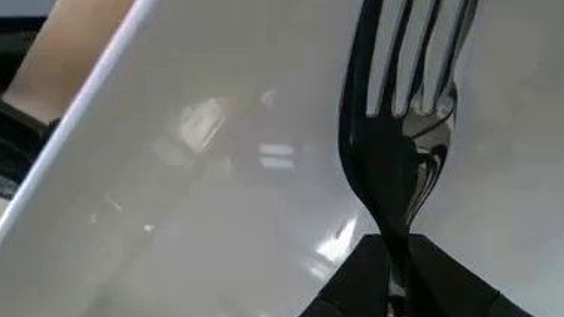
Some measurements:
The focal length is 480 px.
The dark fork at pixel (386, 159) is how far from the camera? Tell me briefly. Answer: Its depth is about 10.4 centimeters.
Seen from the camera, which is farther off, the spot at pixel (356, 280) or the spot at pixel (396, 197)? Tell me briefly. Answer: The spot at pixel (396, 197), by depth.
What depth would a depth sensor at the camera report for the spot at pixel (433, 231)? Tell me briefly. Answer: Approximately 13.0 centimeters.
